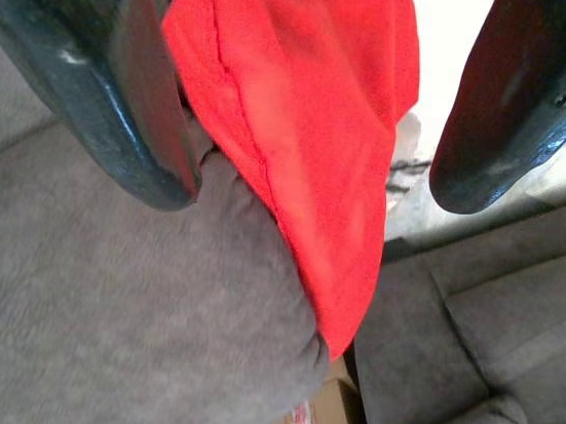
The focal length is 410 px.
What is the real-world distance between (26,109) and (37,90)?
9.47 inches

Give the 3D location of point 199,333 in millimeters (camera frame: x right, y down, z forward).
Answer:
(-49, 71, 242)

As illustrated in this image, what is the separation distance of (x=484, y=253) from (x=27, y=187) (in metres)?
0.902

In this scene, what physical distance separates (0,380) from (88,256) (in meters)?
0.095

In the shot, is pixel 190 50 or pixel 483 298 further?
pixel 483 298

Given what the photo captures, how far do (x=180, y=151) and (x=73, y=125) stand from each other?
0.028 metres

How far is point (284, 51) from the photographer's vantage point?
0.683ft

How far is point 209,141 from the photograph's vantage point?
253 mm

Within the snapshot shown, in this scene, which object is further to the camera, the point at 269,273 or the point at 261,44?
the point at 269,273

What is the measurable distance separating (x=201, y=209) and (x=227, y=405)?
136 millimetres

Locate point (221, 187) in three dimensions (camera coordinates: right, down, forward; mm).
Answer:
(-36, -14, 244)

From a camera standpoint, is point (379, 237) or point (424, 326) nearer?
point (379, 237)

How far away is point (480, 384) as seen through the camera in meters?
0.758

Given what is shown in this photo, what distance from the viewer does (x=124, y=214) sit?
227 millimetres

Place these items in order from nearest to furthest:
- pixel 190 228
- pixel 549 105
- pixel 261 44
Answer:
1. pixel 549 105
2. pixel 261 44
3. pixel 190 228

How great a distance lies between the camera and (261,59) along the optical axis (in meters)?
0.203

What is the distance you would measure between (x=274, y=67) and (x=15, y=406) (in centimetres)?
24.9

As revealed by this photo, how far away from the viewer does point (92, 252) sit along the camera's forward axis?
226mm

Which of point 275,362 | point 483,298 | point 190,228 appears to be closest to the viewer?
point 190,228

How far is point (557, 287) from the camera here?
0.780m

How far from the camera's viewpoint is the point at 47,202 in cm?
23.1

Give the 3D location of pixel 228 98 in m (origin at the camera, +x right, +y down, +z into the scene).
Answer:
(-0.028, -0.060, 0.215)

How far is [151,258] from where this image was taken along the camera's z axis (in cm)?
22.7
